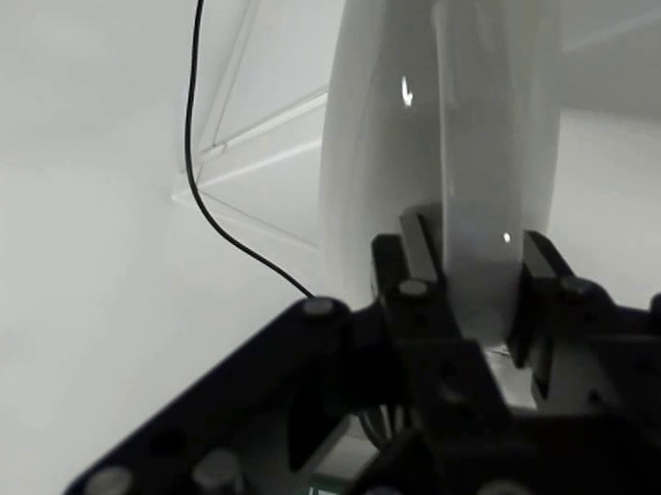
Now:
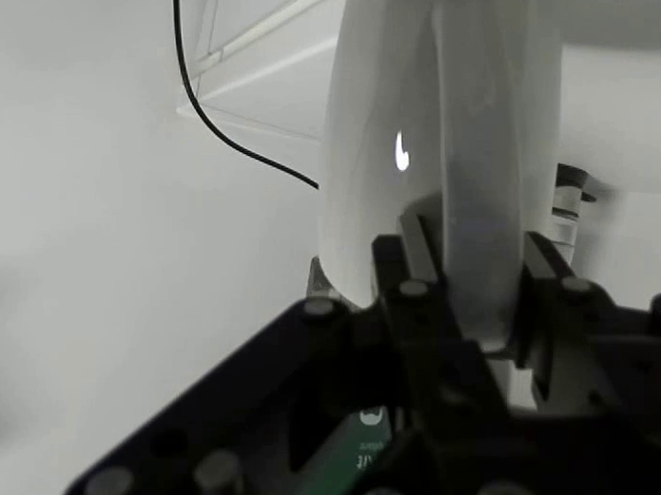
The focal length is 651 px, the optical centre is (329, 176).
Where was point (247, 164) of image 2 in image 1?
[238, 258]
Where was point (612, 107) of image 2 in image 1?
[596, 218]
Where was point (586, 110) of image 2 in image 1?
[572, 221]
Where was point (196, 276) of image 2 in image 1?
[168, 366]
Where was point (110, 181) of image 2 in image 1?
[98, 258]
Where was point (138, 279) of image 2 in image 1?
[109, 362]
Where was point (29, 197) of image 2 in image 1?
[16, 264]
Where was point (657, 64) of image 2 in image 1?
[642, 172]
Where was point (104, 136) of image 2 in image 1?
[100, 213]
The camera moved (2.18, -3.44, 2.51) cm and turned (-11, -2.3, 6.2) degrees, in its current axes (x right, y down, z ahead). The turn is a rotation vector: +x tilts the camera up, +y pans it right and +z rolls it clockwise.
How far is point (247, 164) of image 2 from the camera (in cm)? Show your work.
Match in image 1: (238, 258)
Lens distortion: small
Without the rotation = (238, 258) rotated by (11, 2.3, -6.2) degrees = (268, 140)
Disparity in y = 140 - 164 = -24 px
Pixels from centre = 140 - 176 = -36 px
Depth = (focal length * move down - pixels from centre * move ahead) / disparity = (651 * (-3.44) - (-36) * 2.51) / (-24) = (-2239.44 - (-90.36)) / (-24) = -2149.08 / (-24) = 89.5 cm
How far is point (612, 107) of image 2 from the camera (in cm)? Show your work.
Match in image 1: (596, 218)
Lens distortion: small
Without the rotation = (596, 218) rotated by (11, 2.3, -6.2) degrees = (626, 61)
Disparity in y = 61 - 107 = -46 px
Pixels from centre = 61 - 176 = -115 px
Depth = (focal length * move down - pixels from centre * move ahead) / disparity = (651 * (-3.44) - (-115) * 2.51) / (-46) = (-2239.44 - (-288.65)) / (-46) = -1950.79 / (-46) = 42.4 cm
